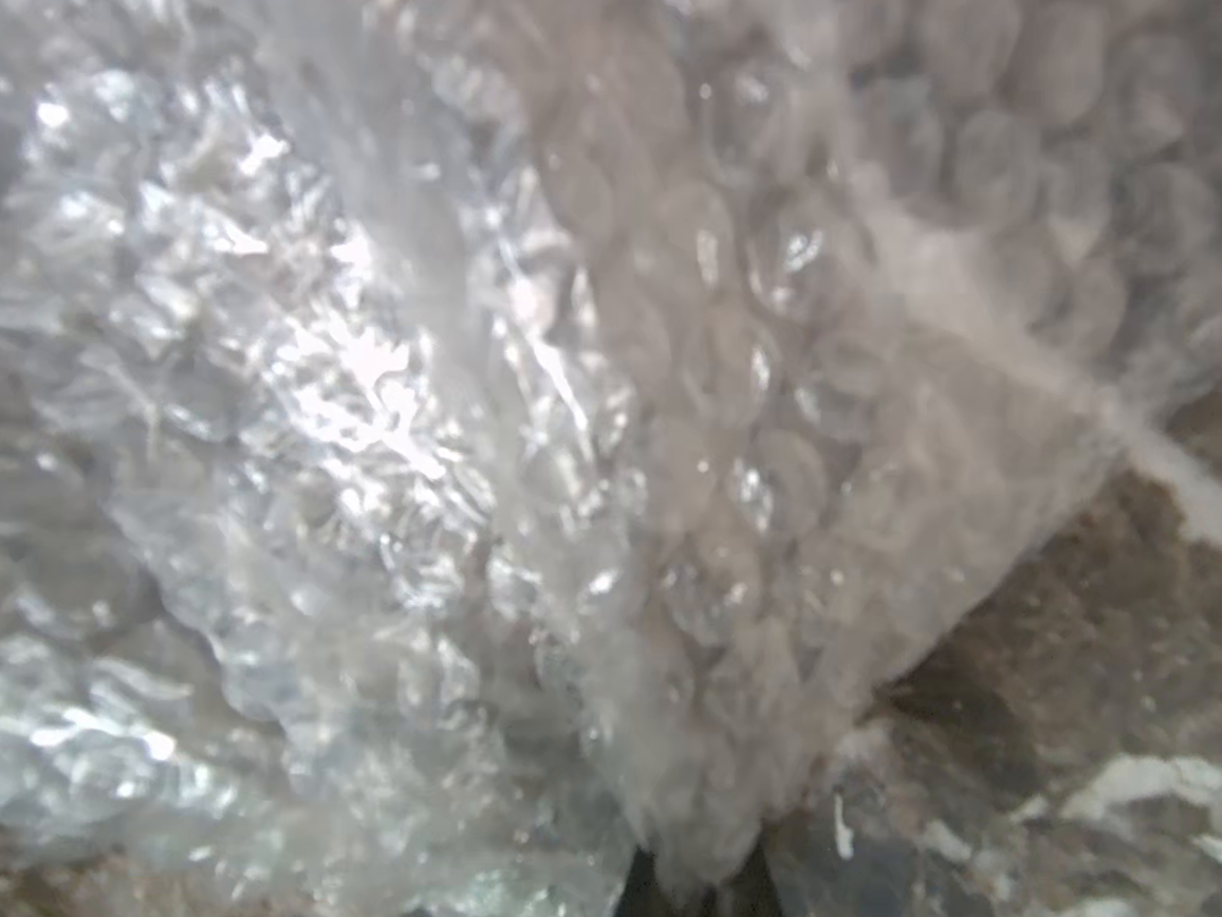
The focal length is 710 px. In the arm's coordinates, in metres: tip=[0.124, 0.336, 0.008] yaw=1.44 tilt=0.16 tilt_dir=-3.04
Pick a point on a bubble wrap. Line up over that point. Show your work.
Bubble wrap: pixel (269, 503)
Going straight down, the gripper lands at: (702, 855)
Error right in the image ≈ -0.049 m
Error up in the image ≈ 0.047 m
Image right, in the arm's axes = (cos(yaw), sin(yaw)) = (cos(1.44), sin(1.44)) = (0.130, 0.991)
Image up, in the arm's axes = (-sin(yaw), cos(yaw)) = (-0.991, 0.130)
Move = error right × image right + error up × image up = -0.049 × (0.130, 0.991) + 0.047 × (-0.991, 0.130) = (-0.053, -0.042) m
New position = tip + move = (0.124, 0.336) + (-0.053, -0.042) = (0.071, 0.294) m
Distance to move = √((-0.053)² + (-0.042)²) = 0.068 m
Lined up to begin with (within 0.02 m)? 0.068 ≥ 0.02, so no
